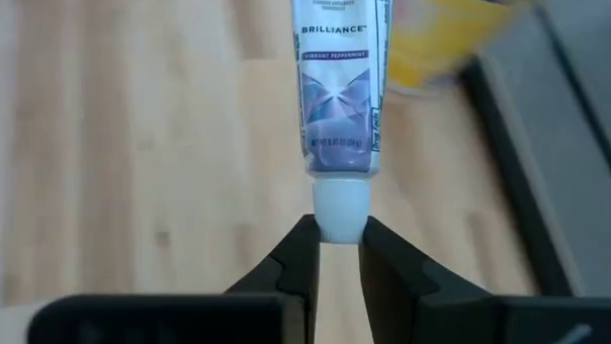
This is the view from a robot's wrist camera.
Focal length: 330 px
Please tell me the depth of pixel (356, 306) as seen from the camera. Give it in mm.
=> 253 mm
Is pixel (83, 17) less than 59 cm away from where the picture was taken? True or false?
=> true
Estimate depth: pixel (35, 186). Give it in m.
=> 0.237 m
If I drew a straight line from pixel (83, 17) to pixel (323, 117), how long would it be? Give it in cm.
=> 30.3 cm
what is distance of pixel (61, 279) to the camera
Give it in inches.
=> 8.7 in
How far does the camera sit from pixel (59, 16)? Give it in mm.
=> 280 mm
